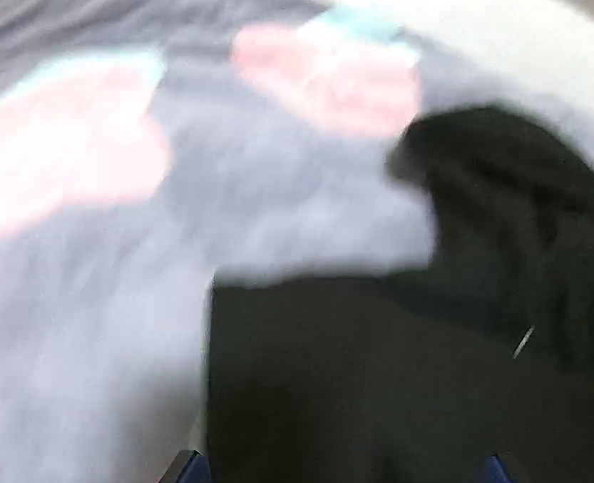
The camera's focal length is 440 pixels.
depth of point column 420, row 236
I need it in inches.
13.4 in
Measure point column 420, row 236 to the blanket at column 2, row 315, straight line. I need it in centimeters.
30.5 cm
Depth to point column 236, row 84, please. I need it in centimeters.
43.4 cm
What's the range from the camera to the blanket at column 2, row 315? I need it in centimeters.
22.8 cm
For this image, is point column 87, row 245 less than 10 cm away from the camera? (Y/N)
N
